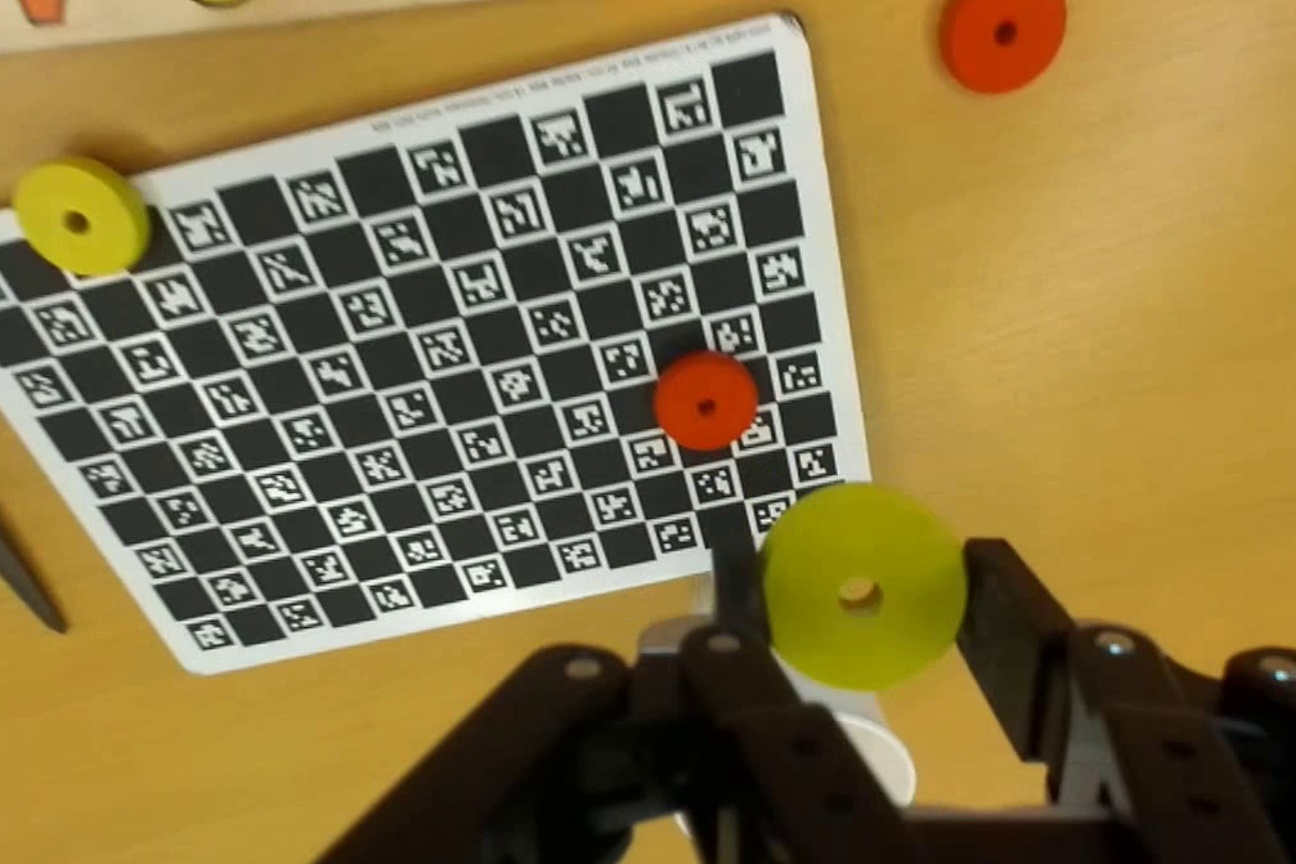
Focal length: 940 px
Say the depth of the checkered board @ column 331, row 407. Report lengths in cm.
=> ~34.2 cm
